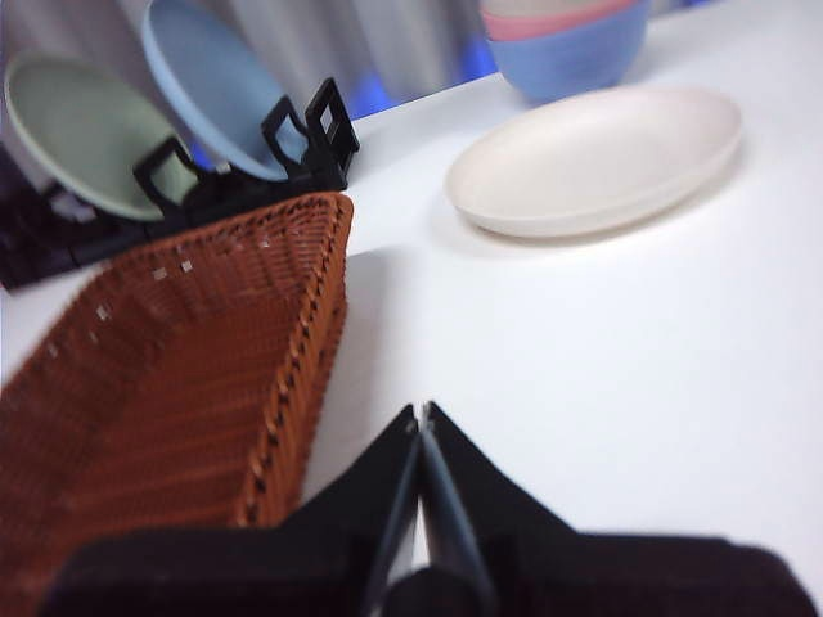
Estimate how far the white oval plate at (598, 157) sits to the left or right of the gripper tips. [cm] right by 13.5
Test item: indicate whether the basket at (167, 373) is located left or right of the gripper. left
vertical offset, wrist-cam image, gripper line to the white oval plate at (598, 157)
[cm] up by 1.8
how far is the white oval plate at (598, 157) in front of gripper along the direction its pointing
[cm] 35.1
Estimate how much forward motion is left before the fingertips draw level with the basket at (167, 373). [cm] 24.6
